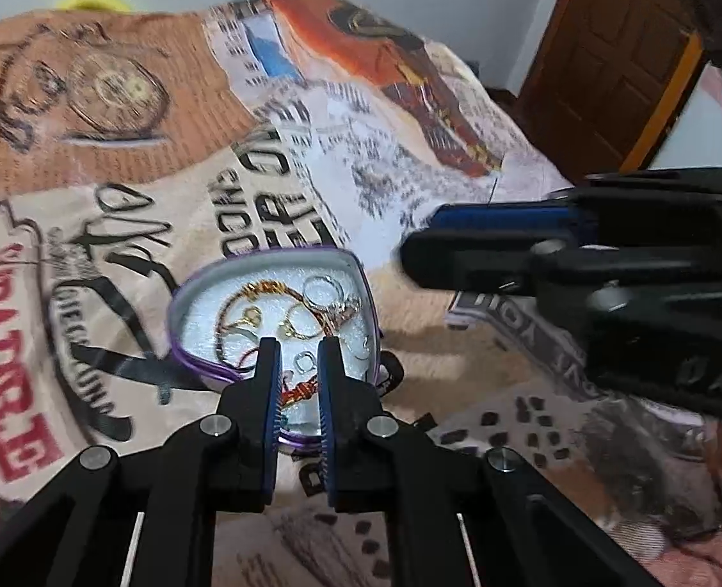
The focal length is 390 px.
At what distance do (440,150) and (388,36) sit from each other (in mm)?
293

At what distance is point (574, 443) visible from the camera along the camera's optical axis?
0.559 feet

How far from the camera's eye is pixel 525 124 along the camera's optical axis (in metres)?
1.922

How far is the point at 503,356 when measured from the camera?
18.8 cm

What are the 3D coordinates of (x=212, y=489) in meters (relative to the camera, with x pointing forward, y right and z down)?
(0.066, -0.027, 0.039)

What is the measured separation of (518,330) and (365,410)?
0.139m

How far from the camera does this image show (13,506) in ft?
0.351

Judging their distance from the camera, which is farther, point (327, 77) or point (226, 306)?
point (327, 77)

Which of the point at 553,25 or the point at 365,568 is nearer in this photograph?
the point at 365,568

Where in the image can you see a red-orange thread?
[299, 391]

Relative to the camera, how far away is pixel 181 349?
6.17 inches

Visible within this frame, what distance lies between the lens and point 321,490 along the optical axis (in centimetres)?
16.9

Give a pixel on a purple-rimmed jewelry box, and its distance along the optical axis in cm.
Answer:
(200,281), 17.6 cm

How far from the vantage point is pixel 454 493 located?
6.9cm

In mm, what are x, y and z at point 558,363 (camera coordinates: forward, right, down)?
(201, 113, 41)

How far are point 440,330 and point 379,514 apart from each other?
9.8 cm

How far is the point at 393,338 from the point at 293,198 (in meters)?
0.126

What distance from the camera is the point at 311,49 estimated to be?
0.515 metres

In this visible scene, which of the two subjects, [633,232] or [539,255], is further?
[633,232]

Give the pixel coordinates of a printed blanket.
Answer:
[110,198]
